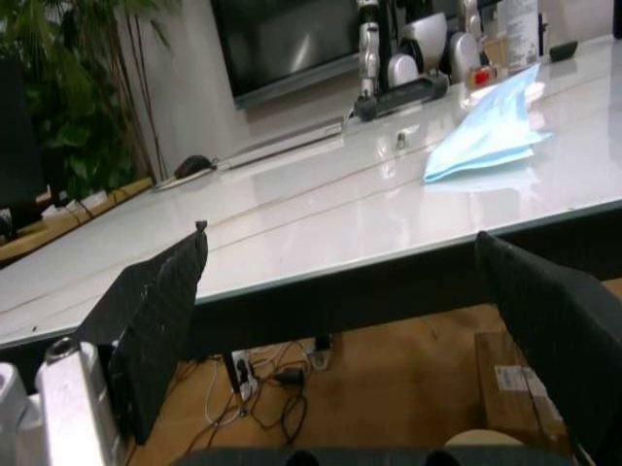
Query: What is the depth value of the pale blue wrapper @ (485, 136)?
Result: 10.7 inches
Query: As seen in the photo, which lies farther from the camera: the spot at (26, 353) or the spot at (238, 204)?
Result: the spot at (238, 204)
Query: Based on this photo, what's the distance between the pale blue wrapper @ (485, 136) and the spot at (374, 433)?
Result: 38.5 inches
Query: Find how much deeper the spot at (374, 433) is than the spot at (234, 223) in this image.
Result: 27.9 inches
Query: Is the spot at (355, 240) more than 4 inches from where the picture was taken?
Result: yes
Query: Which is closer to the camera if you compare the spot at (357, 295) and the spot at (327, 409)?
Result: the spot at (357, 295)
